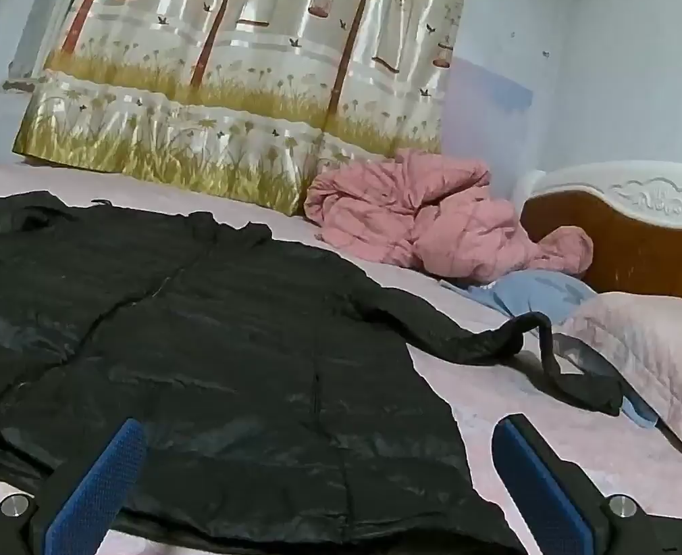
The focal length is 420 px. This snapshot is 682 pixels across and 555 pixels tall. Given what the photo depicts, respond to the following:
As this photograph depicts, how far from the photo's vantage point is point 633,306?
55.0cm

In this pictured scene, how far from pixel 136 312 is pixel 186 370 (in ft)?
0.336

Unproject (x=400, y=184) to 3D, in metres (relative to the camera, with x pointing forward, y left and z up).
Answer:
(1.219, -0.178, 0.277)

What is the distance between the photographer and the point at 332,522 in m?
0.152

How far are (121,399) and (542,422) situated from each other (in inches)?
15.27

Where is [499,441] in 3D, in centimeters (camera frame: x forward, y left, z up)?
(10.1, -4.3, -4.4)

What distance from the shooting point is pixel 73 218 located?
1.807 ft

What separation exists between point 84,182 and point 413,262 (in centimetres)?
96.4

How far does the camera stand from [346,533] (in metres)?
0.147

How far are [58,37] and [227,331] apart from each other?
1.468m

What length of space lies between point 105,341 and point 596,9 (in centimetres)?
199.8

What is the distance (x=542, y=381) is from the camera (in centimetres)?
51.4

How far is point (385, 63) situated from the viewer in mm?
1379

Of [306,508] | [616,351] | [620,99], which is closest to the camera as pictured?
[306,508]

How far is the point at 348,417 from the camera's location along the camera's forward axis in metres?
0.269

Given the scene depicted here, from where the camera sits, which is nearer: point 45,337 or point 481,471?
point 45,337

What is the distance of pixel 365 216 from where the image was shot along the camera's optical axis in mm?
1199

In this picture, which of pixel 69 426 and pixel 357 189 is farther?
pixel 357 189

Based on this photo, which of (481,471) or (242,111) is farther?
(242,111)

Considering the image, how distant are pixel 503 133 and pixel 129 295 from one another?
1.582m

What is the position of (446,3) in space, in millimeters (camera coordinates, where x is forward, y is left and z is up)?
(1348, -428, 1084)

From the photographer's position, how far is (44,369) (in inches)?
7.66

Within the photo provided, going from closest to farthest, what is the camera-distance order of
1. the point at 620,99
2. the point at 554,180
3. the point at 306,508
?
the point at 306,508, the point at 620,99, the point at 554,180
